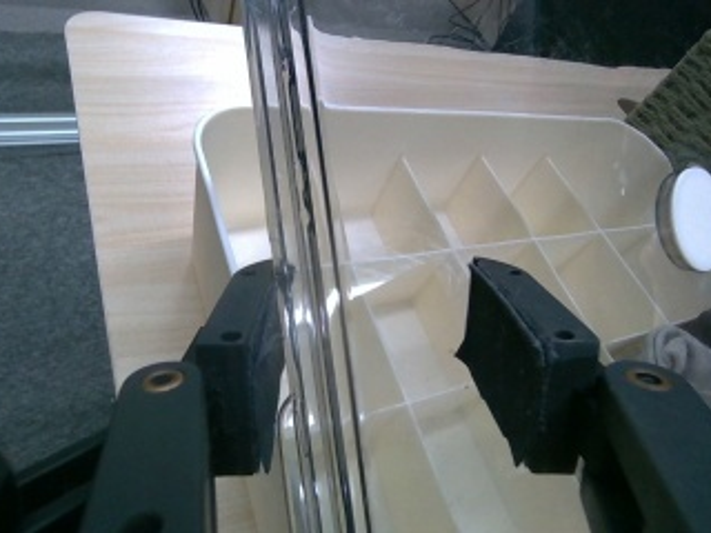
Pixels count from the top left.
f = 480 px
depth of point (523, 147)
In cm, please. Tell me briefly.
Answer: The camera is 30.3 cm from point (523, 147).
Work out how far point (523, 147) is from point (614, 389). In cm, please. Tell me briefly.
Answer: Just about 26.2 cm.
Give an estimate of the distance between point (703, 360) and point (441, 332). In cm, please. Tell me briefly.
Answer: They're about 12.2 cm apart.
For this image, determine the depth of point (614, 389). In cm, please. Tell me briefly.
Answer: It's 6.7 cm away.
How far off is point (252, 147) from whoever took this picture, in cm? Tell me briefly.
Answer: Looks like 21.7 cm.
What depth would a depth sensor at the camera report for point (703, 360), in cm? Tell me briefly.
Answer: About 23.4 cm from the camera.
